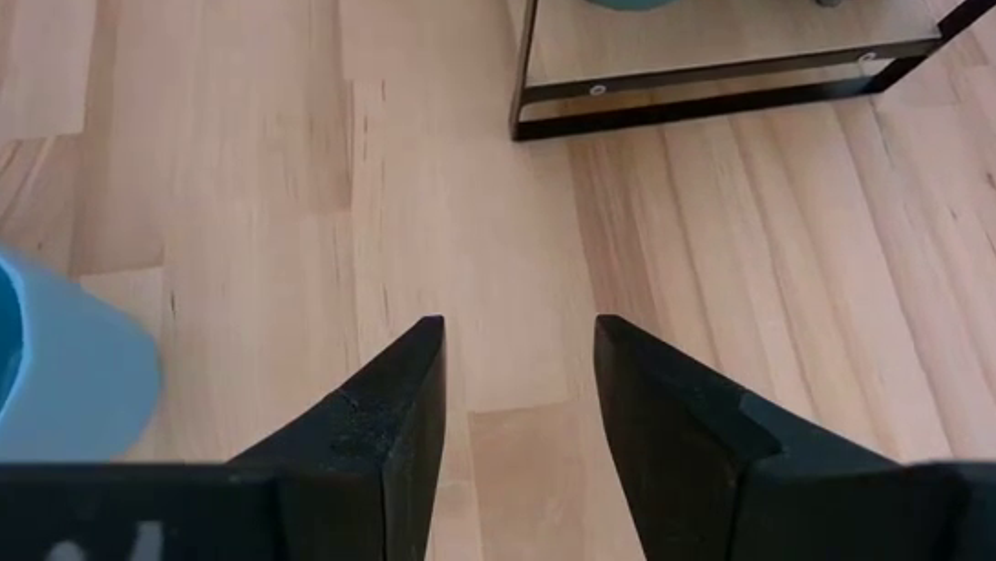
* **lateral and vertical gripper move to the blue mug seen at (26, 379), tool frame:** left by 14.5 cm, down by 4.6 cm
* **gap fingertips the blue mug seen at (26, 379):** 16.1 cm
